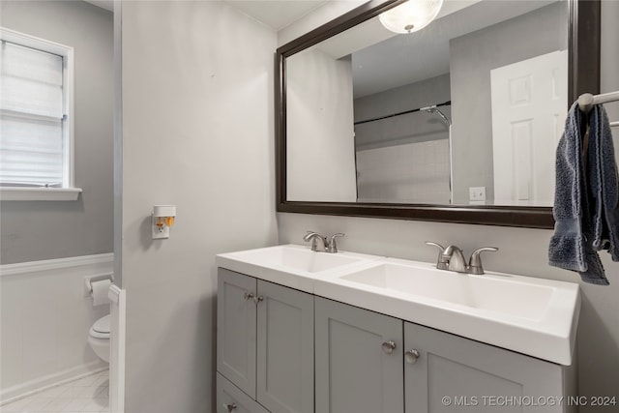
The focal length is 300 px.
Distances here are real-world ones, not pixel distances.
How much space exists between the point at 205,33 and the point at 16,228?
1721 millimetres

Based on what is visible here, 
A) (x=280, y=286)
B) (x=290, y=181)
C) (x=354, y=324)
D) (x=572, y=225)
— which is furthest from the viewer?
(x=290, y=181)

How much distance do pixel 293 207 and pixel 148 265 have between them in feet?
2.65

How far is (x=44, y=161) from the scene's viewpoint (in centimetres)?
211

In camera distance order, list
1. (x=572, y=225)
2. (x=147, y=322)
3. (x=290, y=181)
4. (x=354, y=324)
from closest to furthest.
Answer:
(x=572, y=225) < (x=354, y=324) < (x=147, y=322) < (x=290, y=181)

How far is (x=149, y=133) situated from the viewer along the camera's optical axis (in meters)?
1.40

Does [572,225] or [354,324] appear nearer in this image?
[572,225]

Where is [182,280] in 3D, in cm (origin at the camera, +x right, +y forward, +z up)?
(-63, 151, -37)

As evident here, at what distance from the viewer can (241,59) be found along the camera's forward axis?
1747mm

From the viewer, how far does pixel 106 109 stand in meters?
2.32

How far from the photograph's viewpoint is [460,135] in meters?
1.22

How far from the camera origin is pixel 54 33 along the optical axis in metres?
2.08

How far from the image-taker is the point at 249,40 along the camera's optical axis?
5.86 feet

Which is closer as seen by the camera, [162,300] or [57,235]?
[162,300]

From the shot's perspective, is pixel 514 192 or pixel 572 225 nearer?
pixel 572 225

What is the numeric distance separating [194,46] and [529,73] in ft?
4.86

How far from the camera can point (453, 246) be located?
116 centimetres

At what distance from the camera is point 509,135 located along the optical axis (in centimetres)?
110

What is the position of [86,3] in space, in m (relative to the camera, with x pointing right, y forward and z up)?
(-1.62, 2.21, 1.48)

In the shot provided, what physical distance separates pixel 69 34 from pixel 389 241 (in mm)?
2584

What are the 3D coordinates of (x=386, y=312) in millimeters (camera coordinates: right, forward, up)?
(217, 858, -300)

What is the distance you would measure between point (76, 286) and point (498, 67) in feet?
9.14

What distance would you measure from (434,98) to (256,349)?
4.24ft
